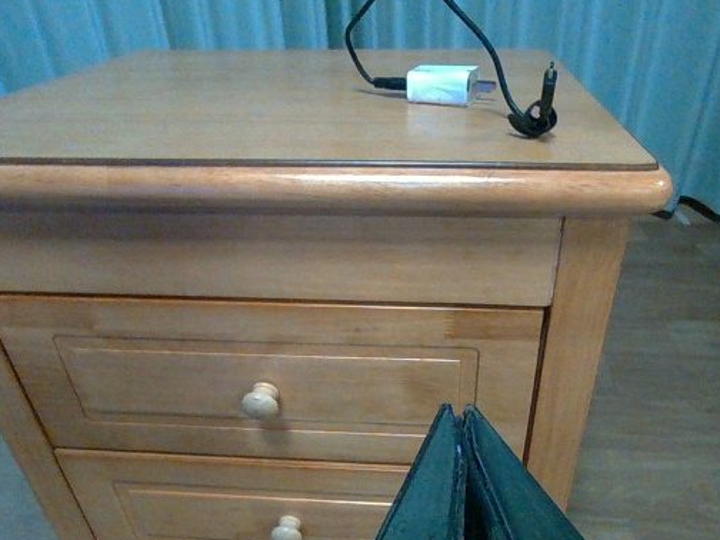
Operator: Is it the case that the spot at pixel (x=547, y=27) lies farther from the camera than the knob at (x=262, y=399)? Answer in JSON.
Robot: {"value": true}
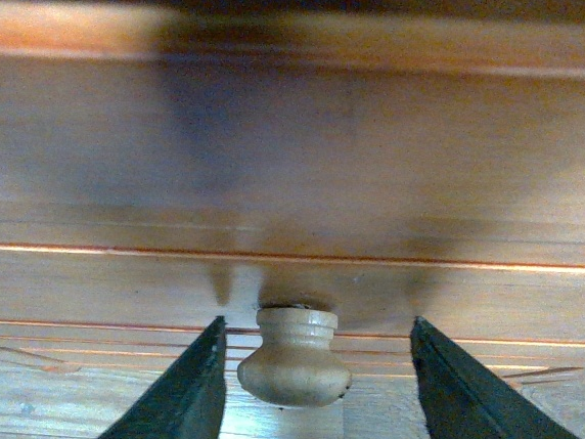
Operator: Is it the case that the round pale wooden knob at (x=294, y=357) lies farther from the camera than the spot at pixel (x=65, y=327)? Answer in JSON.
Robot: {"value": false}
